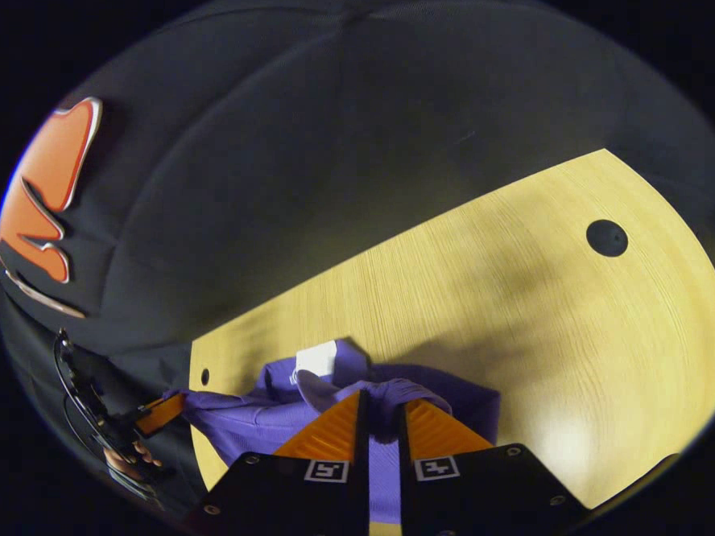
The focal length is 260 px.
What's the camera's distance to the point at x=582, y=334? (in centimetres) That's 16.6 centimetres.
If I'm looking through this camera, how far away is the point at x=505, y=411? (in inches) Looks like 6.9 inches.
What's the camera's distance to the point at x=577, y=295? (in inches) Looks like 7.3 inches.
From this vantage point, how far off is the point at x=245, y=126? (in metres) Roughly 0.155 metres from the viewpoint.
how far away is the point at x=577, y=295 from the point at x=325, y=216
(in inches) Roughly 11.4 inches in a straight line.
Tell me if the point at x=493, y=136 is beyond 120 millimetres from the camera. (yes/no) Yes
